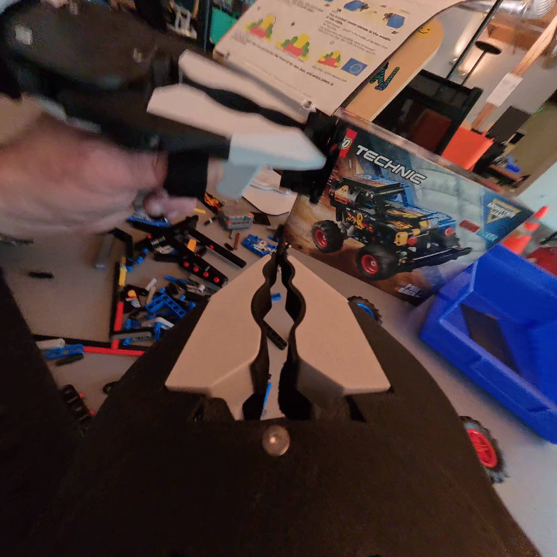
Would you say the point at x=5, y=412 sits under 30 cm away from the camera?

yes

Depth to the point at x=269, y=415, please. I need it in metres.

It's roughly 0.211 m from the lens.

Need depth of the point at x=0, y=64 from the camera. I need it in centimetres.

Somewhere near 10.4 cm.

